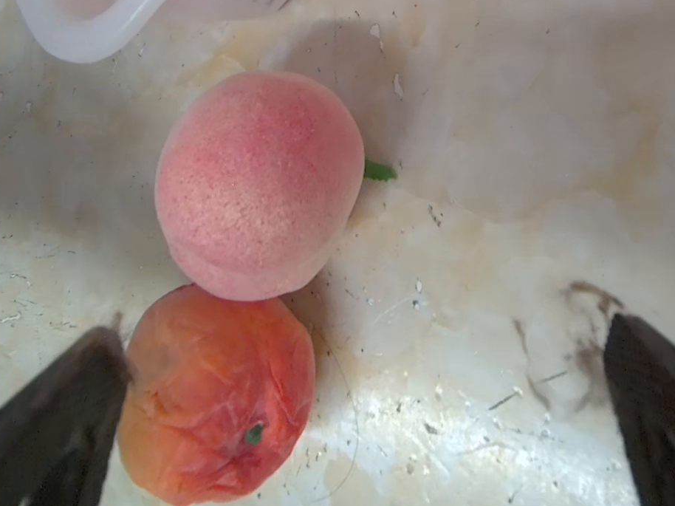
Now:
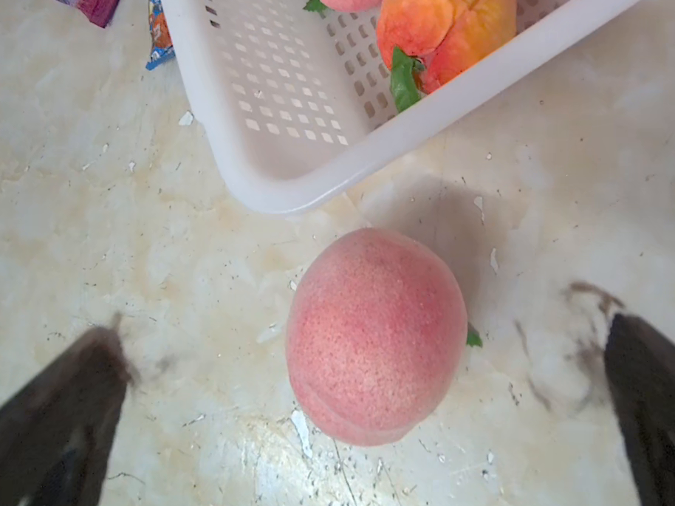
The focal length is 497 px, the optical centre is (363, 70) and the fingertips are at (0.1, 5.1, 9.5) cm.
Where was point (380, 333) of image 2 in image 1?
[237, 160]
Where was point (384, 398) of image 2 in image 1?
[253, 229]
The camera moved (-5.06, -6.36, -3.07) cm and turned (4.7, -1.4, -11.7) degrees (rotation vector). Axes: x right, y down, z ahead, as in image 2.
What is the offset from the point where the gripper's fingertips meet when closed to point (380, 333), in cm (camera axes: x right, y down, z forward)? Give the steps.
In image 1: (237, 160)
Lens distortion: small, but non-square pixels can throw off triangulation
Estimated depth ≈ 19.5 cm
Right of the camera ≈ 0.7 cm
Down from the camera ≈ 9.6 cm
Offset = (right, down, depth) - fingertips = (0.7, 9.6, 19.5) - (0.1, 5.1, 9.5) = (0.6, 4.5, 10.0) cm
Between the fingers? no
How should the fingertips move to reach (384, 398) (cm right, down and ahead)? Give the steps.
In image 1: (253, 229)
Lens distortion: small
With the camera's turn undone = (253, 229) rotated by (-4.7, 1.4, 11.7) degrees = (228, 249)
Disparity in x = 228 - 384 = -156 px
Pixels from centre = 228 - 363 = -135 px
Depth = (focal length * move right - pixels from centre * move ahead) / disparity = (497 * (-5.06) - (-135) * (-3.07)) / (-156) = (-2514.82 - 414.45) / (-156) = -2929.27 / (-156) = 18.8 cm
Right of the camera ≈ 0.8 cm
Down from the camera ≈ 11.6 cm
Offset = (right, down, depth) - fingertips = (0.8, 11.6, 18.8) - (0.1, 5.1, 9.5) = (0.7, 6.5, 9.3) cm
Between the fingers? no
